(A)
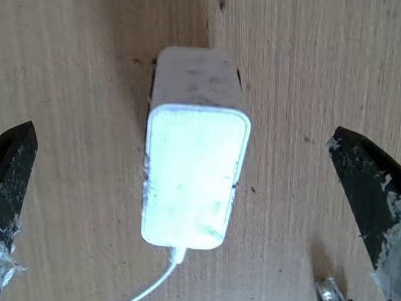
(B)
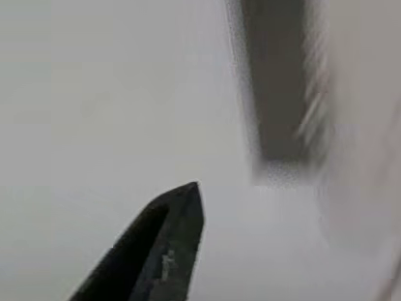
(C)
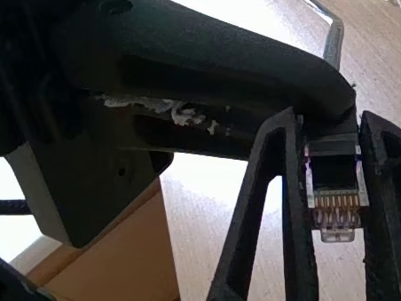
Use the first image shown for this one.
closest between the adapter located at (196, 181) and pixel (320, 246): the adapter located at (196, 181)
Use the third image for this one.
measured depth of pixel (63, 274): 1442 millimeters
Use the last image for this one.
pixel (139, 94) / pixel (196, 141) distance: 26 millimeters
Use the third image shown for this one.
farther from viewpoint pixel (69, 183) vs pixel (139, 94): pixel (69, 183)
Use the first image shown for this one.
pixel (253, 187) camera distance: 180 millimeters
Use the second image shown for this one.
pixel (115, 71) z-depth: 186 millimeters
